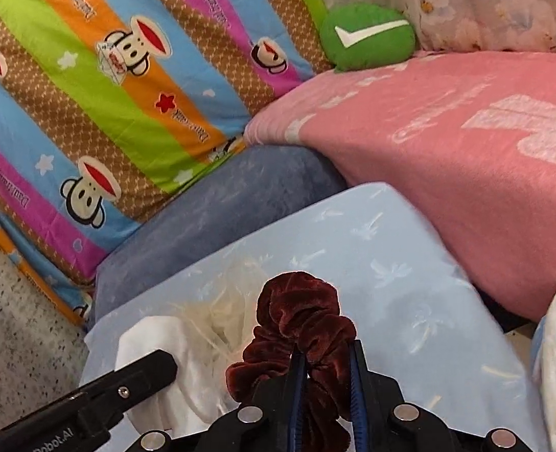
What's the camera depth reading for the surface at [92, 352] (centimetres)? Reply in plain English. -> The surface at [92, 352] appears at a camera distance of 55.2 centimetres.
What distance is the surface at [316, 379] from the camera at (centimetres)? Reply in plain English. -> From the lens, the surface at [316, 379] is about 10.5 centimetres away.
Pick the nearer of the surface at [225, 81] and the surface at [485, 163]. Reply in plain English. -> Of the surface at [225, 81] and the surface at [485, 163], nearest the camera position is the surface at [485, 163].
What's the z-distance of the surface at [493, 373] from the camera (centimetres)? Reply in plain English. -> Measured from the camera, the surface at [493, 373] is 17.9 centimetres away.
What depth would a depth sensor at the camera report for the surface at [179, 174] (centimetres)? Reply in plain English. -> From where the picture was taken, the surface at [179, 174] is about 101.7 centimetres away.
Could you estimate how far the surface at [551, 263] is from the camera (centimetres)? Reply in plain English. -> As far as I can tell, the surface at [551, 263] is 27.0 centimetres from the camera.
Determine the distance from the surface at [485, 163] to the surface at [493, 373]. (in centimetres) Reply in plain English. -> The vector from the surface at [485, 163] to the surface at [493, 373] has a length of 26.0 centimetres.
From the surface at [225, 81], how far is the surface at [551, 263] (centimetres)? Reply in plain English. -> Straight-line distance, the surface at [225, 81] to the surface at [551, 263]: 100.8 centimetres.
